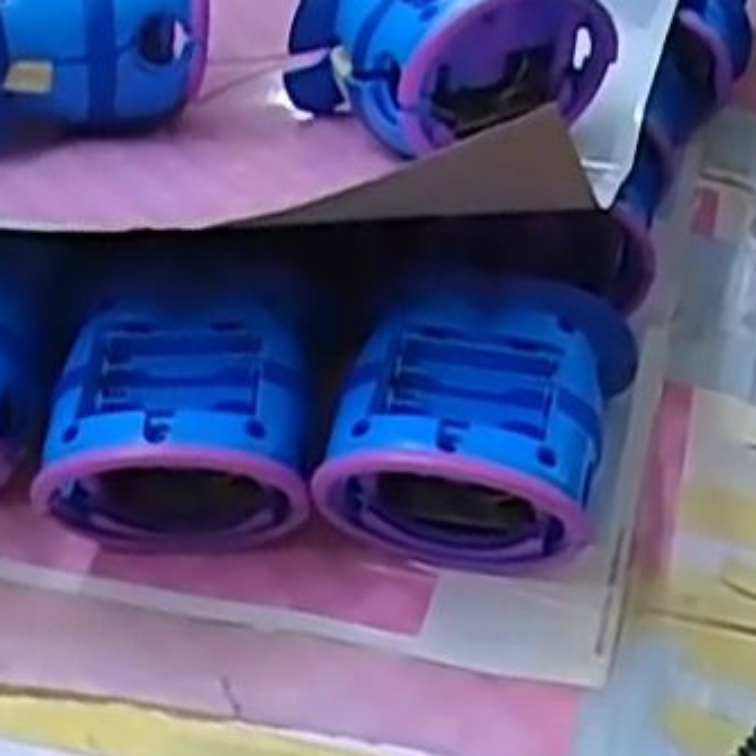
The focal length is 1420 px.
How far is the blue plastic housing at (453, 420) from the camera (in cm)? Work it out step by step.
Endpoints: (345, 381), (632, 381)
Actual size ≈ 8.9 cm
Apparent size = 632 - 345 = 287 px
Depth = focal length · actual size / apparent size = 1420 · 8.9 / 287 = 44.0 cm
